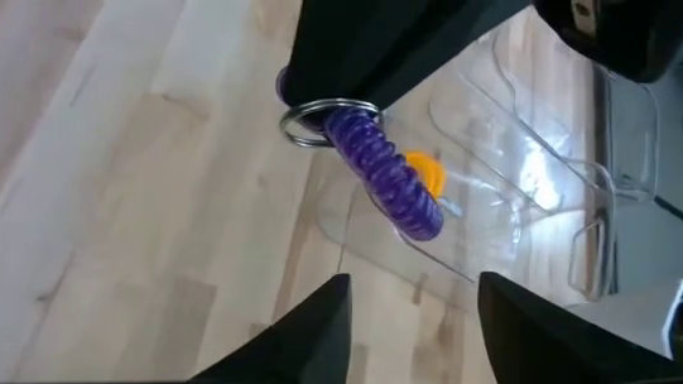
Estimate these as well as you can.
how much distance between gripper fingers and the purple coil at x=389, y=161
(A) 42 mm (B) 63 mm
(A) 42 mm

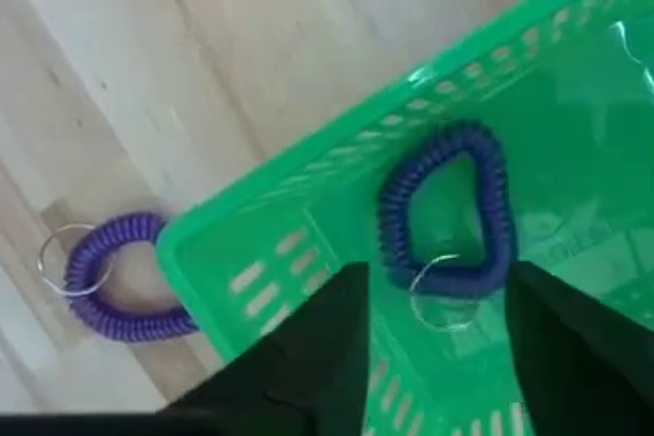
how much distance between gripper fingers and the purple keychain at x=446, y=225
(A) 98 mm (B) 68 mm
(B) 68 mm

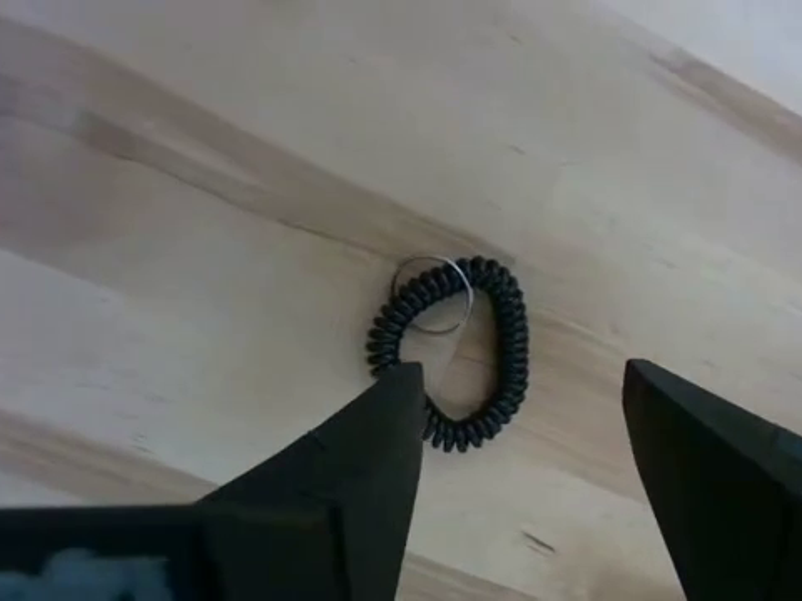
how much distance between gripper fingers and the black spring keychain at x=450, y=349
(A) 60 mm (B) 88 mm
(A) 60 mm

